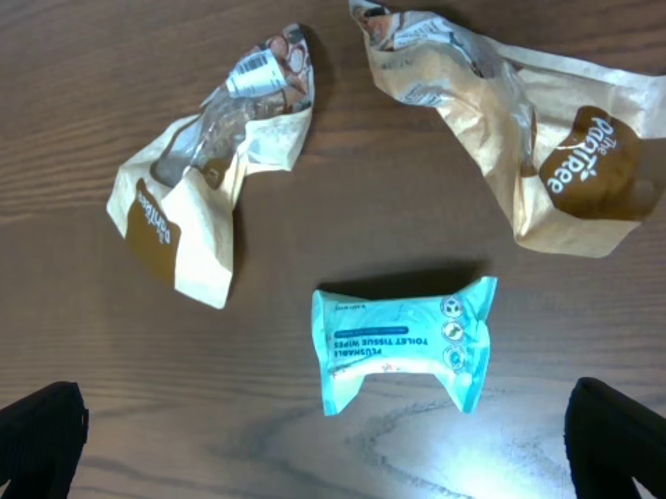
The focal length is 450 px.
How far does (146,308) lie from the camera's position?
0.381 metres

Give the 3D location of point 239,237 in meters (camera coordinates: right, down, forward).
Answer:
(-0.076, -0.010, 0.361)

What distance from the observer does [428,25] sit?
0.858 ft

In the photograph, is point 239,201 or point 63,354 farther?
point 63,354

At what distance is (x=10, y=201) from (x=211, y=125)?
0.265 metres

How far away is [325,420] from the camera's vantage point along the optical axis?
0.342 metres

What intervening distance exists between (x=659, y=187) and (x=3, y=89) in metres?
0.552

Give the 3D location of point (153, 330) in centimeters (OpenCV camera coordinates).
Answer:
(-15.6, 7.0, 37.9)

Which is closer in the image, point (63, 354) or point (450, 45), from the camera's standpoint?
point (450, 45)

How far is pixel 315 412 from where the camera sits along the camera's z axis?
1.129 feet

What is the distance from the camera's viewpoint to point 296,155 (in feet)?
1.070

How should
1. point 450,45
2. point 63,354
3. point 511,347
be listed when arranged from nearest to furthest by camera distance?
1. point 450,45
2. point 511,347
3. point 63,354

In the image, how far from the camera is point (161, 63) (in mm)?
382

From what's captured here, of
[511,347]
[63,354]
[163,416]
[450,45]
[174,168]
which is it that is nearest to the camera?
[450,45]

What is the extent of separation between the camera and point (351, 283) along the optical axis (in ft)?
1.114

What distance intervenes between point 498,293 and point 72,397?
0.285 meters

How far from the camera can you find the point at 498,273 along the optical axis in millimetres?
317

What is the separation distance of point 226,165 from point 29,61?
260 mm

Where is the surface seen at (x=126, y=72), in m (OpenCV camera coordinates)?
(-0.185, -0.159, 0.391)

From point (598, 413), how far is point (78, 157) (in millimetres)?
442

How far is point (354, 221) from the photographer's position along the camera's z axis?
34.0 cm

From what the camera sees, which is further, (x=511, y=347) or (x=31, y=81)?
(x=31, y=81)

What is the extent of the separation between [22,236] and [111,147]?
0.131 m
